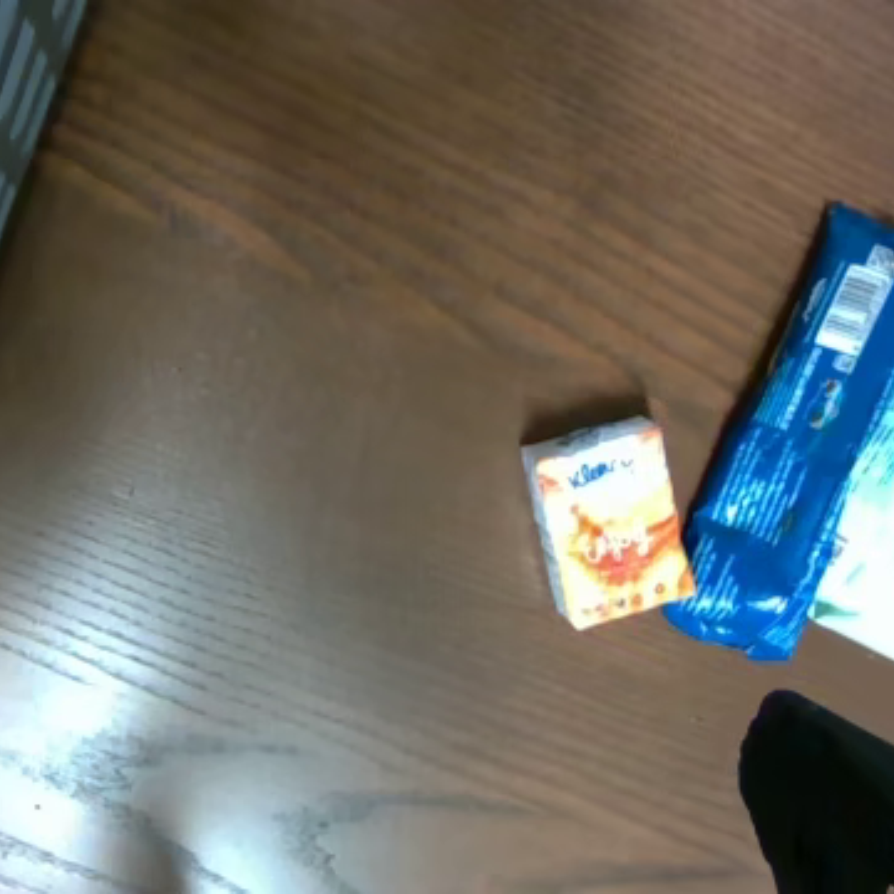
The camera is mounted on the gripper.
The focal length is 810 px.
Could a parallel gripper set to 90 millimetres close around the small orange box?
yes
